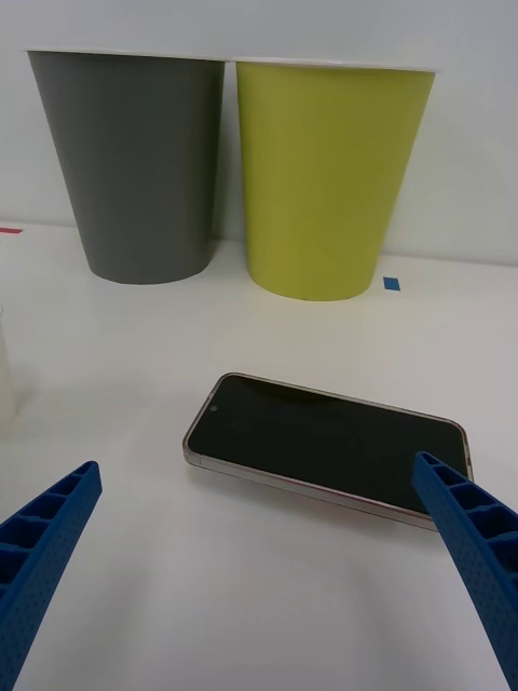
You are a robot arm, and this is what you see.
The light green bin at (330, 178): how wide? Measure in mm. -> 167 millimetres
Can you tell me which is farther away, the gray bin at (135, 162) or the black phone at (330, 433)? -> Farther: the gray bin
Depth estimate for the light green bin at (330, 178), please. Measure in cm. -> Somewhere near 40.2 centimetres.
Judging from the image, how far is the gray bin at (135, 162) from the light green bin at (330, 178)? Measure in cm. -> Looks like 19.4 centimetres.
